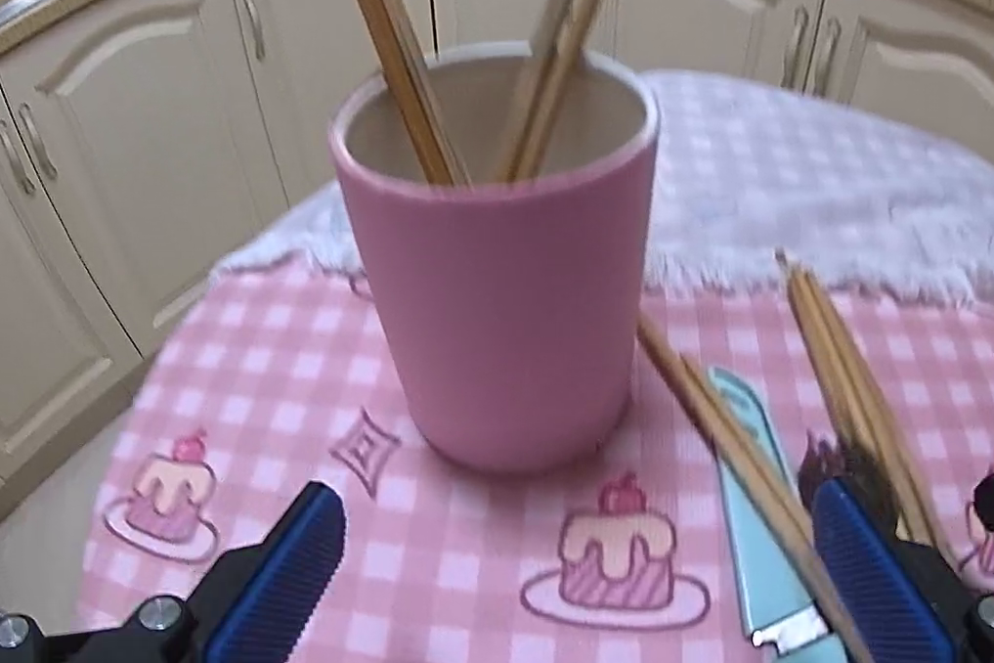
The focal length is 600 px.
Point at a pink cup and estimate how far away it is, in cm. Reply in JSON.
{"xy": [508, 293], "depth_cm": 13.5}
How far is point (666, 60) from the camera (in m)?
0.901
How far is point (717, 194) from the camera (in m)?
0.297
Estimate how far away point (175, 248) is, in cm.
95.0
